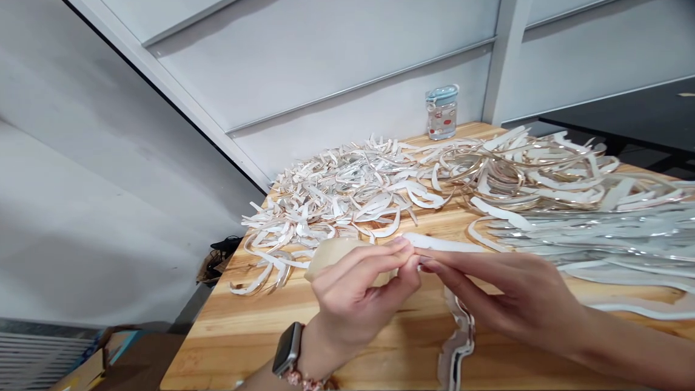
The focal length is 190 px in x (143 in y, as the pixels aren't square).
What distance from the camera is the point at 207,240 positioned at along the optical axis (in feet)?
4.126

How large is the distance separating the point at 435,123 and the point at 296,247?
624 millimetres

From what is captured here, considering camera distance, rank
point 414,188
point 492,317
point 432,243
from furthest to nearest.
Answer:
point 414,188
point 432,243
point 492,317

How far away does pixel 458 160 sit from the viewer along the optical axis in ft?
1.503

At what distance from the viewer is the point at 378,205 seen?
429 millimetres

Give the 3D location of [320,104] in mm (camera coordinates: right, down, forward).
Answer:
(-92, -411, 660)

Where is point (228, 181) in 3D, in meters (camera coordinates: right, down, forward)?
(-0.763, -0.122, 1.187)

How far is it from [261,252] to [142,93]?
1.247m

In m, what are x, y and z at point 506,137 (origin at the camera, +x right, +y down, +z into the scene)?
(0.278, -0.136, 0.360)

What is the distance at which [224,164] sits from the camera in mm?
1146

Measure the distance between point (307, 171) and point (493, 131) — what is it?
23.59 inches

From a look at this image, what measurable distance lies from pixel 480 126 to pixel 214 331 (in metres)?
0.963

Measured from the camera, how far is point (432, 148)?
23.65 inches

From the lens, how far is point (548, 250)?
24.8 centimetres

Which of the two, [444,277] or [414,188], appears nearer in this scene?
[444,277]

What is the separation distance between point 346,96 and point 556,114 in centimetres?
62.9

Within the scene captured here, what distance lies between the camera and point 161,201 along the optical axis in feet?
3.548

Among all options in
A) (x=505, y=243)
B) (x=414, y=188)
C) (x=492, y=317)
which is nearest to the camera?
(x=492, y=317)

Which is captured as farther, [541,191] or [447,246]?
[541,191]

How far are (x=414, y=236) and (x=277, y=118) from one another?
70.9 centimetres

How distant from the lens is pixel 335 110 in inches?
26.90

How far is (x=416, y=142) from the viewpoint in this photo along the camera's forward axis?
68.3cm
